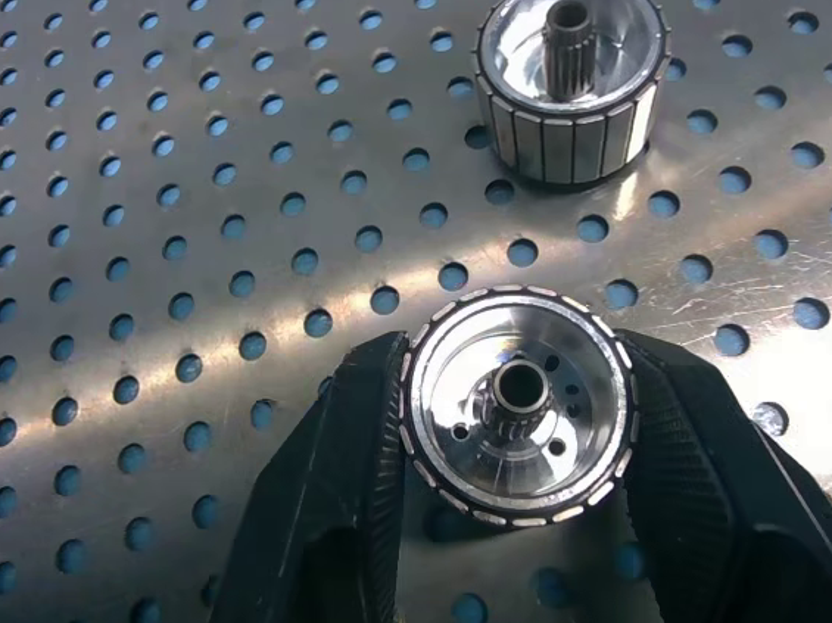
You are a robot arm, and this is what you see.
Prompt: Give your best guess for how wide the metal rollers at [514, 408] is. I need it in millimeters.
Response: Probably around 34 millimeters.

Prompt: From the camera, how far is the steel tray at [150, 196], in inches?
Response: 5.9 inches from the camera.

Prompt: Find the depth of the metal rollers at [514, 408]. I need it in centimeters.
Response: 8.3 centimeters or so.

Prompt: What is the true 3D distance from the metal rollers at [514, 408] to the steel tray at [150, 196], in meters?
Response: 0.115 meters

